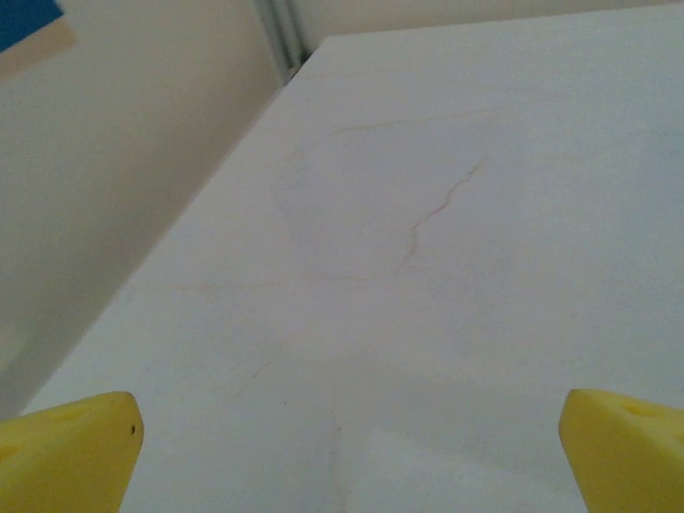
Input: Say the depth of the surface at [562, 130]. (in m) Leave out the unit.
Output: 0.277
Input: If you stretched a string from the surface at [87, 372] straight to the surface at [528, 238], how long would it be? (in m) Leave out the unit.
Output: 0.257
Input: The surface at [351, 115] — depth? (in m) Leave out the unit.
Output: 0.353
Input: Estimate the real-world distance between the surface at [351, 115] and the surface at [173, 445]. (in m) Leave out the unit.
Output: 0.274
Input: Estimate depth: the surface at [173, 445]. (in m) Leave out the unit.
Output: 0.196
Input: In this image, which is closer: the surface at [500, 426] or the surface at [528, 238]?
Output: surface at [500, 426]
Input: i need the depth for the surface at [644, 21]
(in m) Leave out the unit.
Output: 0.340
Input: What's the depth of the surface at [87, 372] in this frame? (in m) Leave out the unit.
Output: 0.237
